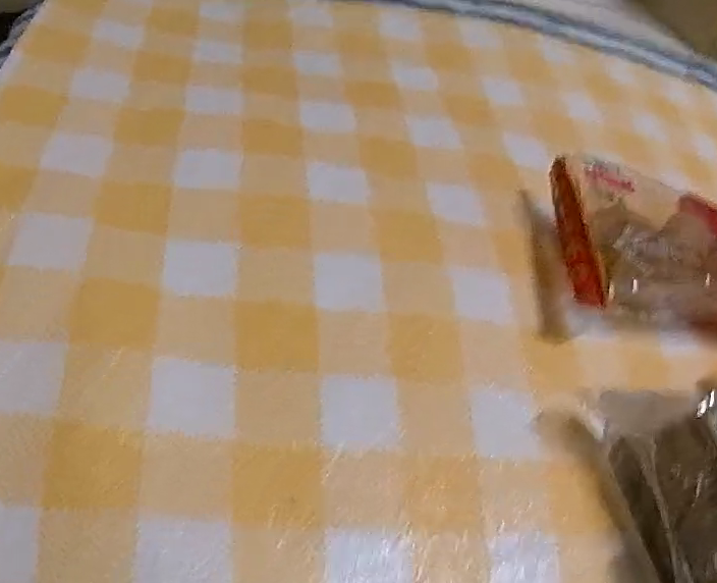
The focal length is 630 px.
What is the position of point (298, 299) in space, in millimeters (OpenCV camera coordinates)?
(-14, 2, 160)

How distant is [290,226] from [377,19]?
0.137 m

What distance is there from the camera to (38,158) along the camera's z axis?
6.50 inches

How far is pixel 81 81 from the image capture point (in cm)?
19.2

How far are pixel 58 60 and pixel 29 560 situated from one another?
0.164 metres

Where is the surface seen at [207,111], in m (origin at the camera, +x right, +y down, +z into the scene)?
(-0.045, -0.059, 0.199)

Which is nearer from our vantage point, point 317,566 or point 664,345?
point 317,566

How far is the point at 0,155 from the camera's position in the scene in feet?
0.528

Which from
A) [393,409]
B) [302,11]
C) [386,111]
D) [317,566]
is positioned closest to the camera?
[317,566]

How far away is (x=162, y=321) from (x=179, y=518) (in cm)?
4.7

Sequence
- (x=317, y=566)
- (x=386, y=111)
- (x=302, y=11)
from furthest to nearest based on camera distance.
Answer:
(x=302, y=11) > (x=386, y=111) > (x=317, y=566)

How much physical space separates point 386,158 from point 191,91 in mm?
67

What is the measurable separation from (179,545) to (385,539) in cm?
4.2

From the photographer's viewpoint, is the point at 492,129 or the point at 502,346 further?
the point at 492,129

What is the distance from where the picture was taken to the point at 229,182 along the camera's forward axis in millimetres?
180

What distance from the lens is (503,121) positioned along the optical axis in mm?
233

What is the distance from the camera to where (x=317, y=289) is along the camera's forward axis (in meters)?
0.163

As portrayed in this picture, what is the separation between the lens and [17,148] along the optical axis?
0.541 ft

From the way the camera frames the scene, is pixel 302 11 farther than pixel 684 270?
Yes

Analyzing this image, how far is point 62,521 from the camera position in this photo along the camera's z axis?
10.9 cm

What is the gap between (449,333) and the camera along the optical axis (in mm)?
164

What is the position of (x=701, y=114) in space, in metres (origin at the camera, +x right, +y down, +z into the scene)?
(0.170, -0.094, 0.280)

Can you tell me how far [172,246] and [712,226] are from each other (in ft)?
0.535
